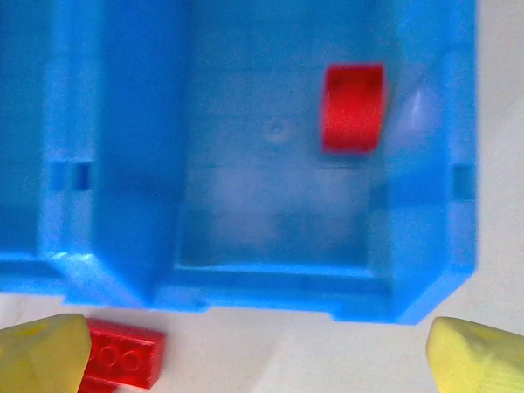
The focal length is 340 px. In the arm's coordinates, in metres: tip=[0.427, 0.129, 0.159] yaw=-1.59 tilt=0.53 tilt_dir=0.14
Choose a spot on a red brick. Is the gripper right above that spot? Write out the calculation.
Red brick: pixel (124, 354)
Spot straight below the gripper: (274, 281)
Offset right in the picture ≈ -0.099 m
Offset up in the picture ≈ -0.053 m
Picture right, in the arm's axes = (cos(yaw), sin(yaw)) = (cos(-1.59), sin(-1.59)) = (-0.019, -1.000)
Picture up, in the arm's axes = (-sin(yaw), cos(yaw)) = (1.000, -0.019)
Move = offset right * picture right + offset up * picture up = -0.099 * (-0.019, -1.000) + (-0.053) * (1.000, -0.019) = (-0.051, 0.100) m
Goal = tip + move = (0.427, 0.129) + (-0.051, 0.100) = (0.376, 0.229) m
Distance to move = sqrt((-0.051)^2 + 0.100^2) = 0.112 m
Lined up (within 0.02 m)? 0.112 >= 0.02, so no
